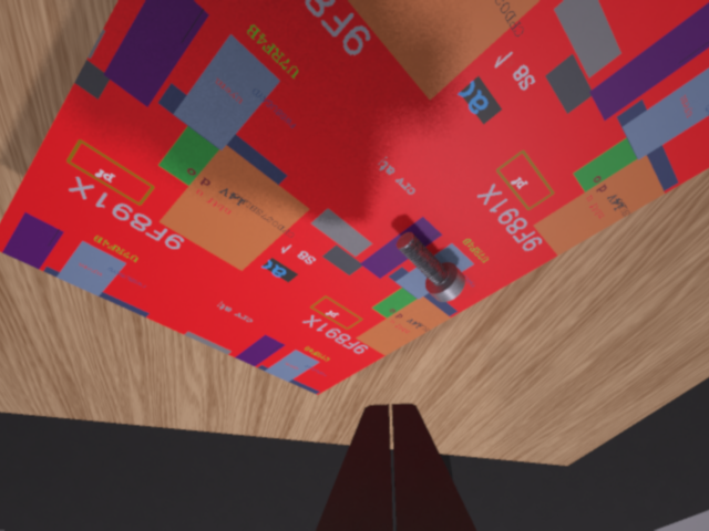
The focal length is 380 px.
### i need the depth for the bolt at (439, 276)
6 inches

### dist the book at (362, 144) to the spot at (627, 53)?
3 inches

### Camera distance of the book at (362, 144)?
5 inches

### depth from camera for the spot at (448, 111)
4 inches

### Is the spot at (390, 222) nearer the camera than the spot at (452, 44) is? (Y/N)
N

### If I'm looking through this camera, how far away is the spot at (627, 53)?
4 inches

